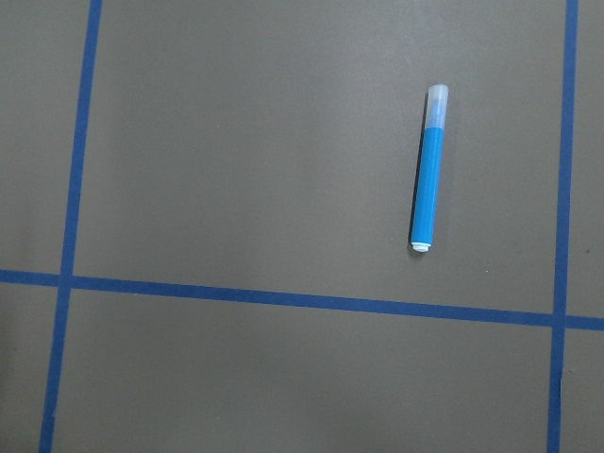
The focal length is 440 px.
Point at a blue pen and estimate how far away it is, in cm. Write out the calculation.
Pixel: (427, 195)
Opposite edges: (420, 251), (438, 85)
Size in pixels = √((438 - 420)² + (251 - 85)²) = 167 px
Real size ≈ 13.4 cm
Depth = focal length × real size / size in pixels = 440 × 13.4 / 167 = 35.3 cm
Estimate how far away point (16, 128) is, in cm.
35.9
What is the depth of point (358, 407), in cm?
33.9
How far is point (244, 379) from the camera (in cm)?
34.2
